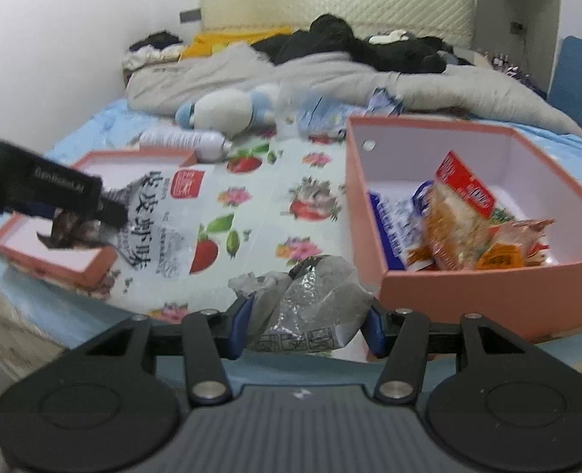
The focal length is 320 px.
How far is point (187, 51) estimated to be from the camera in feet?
5.486

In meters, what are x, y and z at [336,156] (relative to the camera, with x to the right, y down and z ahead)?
(0.090, -0.157, 0.607)

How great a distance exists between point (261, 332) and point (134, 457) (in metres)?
0.080

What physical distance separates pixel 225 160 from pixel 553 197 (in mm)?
590

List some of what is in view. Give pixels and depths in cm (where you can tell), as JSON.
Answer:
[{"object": "deep pink box", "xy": [492, 296], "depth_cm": 20.5}, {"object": "crumpled silvery clear snack bag", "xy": [312, 296]}]

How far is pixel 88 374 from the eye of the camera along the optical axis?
55 mm

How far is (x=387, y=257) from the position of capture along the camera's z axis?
0.334 meters

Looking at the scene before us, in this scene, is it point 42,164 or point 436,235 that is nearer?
point 42,164

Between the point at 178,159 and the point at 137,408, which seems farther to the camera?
the point at 178,159

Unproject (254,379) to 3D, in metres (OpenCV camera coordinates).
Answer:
(-0.036, 0.135, 0.279)

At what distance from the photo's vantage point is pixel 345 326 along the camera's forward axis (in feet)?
0.371

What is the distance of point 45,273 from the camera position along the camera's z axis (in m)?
0.374

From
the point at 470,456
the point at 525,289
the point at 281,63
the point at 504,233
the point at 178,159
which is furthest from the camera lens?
the point at 281,63

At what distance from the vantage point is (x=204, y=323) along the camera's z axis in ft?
0.292

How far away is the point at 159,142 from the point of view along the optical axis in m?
0.625

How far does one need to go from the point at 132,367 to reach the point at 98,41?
2143 mm

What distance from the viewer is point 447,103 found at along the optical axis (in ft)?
2.476

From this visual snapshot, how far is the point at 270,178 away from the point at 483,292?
423mm
